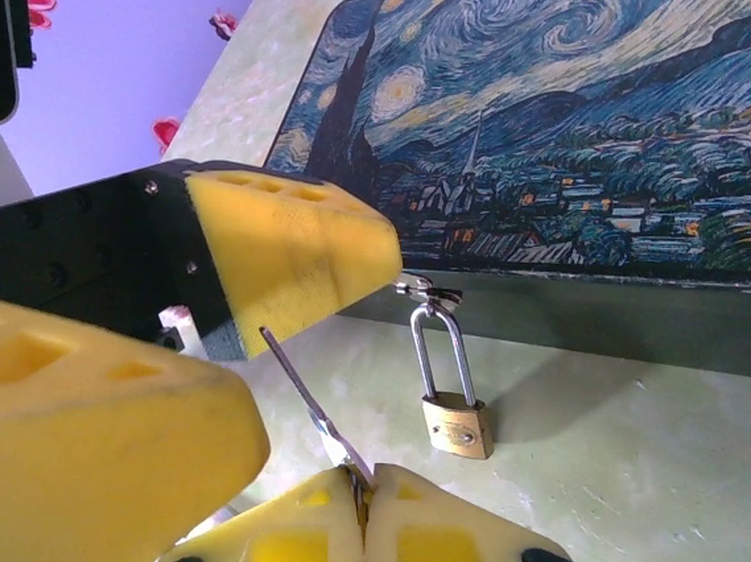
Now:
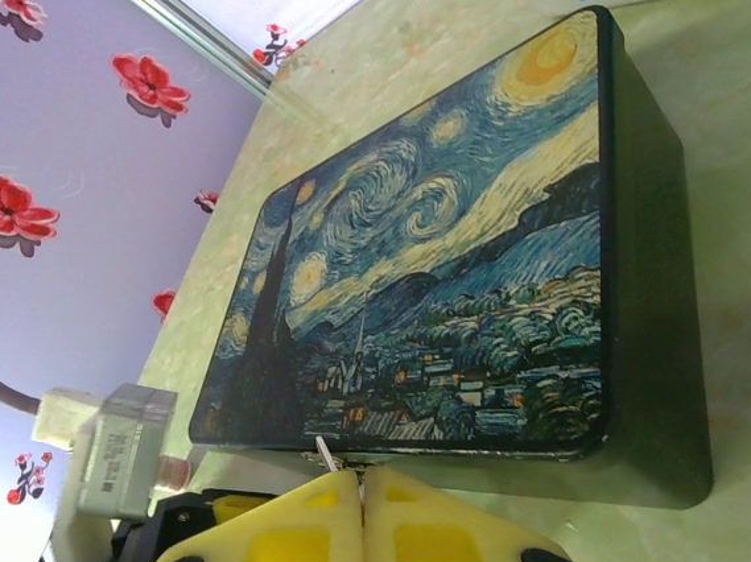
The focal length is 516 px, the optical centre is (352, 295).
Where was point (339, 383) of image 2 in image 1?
[440, 203]
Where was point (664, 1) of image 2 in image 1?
out of view
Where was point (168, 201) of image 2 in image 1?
[180, 14]
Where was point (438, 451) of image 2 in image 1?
[576, 276]
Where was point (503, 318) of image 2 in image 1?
[680, 143]
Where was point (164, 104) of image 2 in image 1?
out of view
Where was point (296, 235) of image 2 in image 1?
[380, 47]
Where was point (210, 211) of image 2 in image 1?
[226, 37]
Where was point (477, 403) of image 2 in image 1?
[634, 229]
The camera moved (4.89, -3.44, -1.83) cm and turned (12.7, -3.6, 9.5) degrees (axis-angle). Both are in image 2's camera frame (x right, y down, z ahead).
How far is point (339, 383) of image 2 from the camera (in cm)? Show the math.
Same point in image 1: (440, 203)
Lens distortion: small
With the camera's turn undone = (440, 203) rotated by (-12.7, 3.6, -9.5) degrees = (465, 302)
Shift in x = 465 − 339 = 126 px
Pixels from centre = 465 − 352 = 113 px
Depth = (focal length × move right − pixels from centre × move ahead) / shift = (516 × 4.89 − 113 × (-1.83)) / 126 = (2523.24 − (-206.79)) / 126 = 2730.03 / 126 = 21.7 cm
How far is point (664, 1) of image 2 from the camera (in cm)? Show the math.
Same point in image 1: out of view, so can't triangulate
Depth by eye ≈ 28.5 cm
